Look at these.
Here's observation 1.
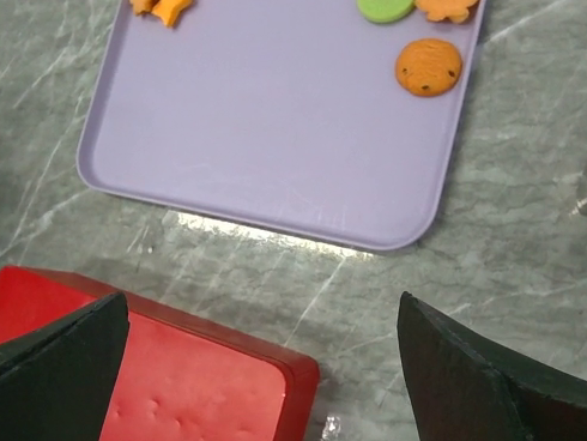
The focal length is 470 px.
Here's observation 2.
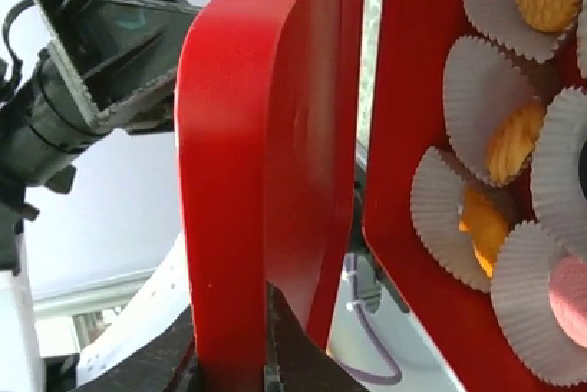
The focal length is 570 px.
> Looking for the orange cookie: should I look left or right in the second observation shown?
right
